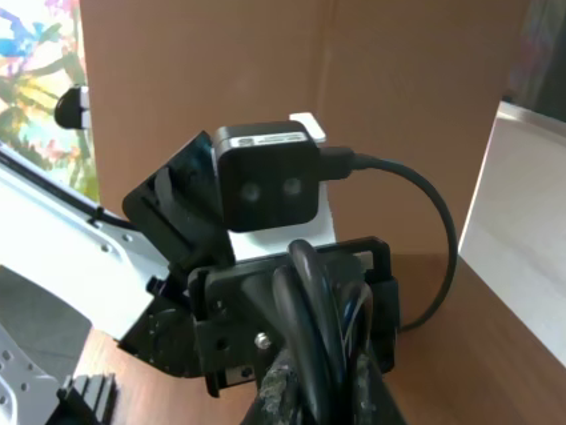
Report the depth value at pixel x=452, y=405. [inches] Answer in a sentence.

Relative to the camera, pixel x=452, y=405 sits at a depth of 25.0 inches.

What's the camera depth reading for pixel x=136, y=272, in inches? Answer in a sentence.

Along the camera's viewing axis, pixel x=136, y=272 is 11.4 inches out.

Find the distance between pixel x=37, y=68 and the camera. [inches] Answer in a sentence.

The image puts pixel x=37, y=68 at a depth of 77.8 inches.

